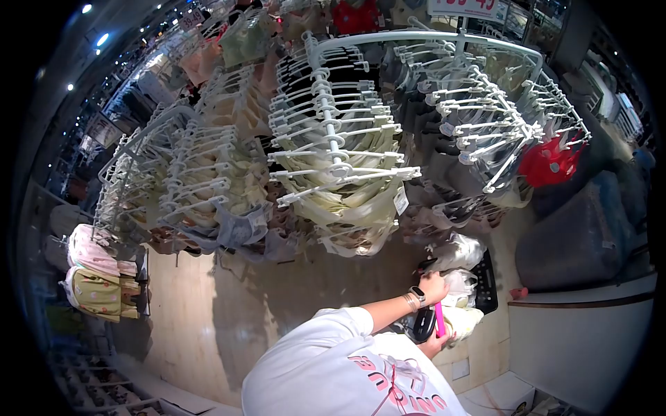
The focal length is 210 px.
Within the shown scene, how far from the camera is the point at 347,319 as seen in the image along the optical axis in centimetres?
38.4

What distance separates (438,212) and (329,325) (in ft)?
1.726

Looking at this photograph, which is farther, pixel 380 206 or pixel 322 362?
pixel 380 206

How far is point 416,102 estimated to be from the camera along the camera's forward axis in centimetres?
53.3

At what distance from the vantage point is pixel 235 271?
1577 millimetres

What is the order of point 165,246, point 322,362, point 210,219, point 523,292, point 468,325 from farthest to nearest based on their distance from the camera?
1. point 523,292
2. point 165,246
3. point 468,325
4. point 210,219
5. point 322,362

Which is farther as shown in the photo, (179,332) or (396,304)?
(179,332)

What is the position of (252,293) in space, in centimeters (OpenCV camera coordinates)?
(-67.4, 61.8, 151.8)

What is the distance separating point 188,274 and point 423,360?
2.119 meters

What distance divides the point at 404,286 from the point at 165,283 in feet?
8.077

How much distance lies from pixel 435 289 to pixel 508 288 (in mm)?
1168

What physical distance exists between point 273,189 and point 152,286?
2.413 meters

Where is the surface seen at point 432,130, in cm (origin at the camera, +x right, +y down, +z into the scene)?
(25.0, -22.3, 48.9)

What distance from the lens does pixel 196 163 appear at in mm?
587

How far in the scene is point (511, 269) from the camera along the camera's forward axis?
1.194m

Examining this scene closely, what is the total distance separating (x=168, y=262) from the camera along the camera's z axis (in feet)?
5.785

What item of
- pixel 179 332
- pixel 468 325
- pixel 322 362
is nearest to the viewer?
pixel 322 362

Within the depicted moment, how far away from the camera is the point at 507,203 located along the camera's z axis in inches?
30.44

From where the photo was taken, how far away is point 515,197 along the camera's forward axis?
694 millimetres

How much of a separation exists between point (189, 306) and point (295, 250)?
1558mm

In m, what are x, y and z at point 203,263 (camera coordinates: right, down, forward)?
(-1.221, 0.441, 1.646)

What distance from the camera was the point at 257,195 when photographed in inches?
23.39

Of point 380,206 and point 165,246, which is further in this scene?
point 165,246
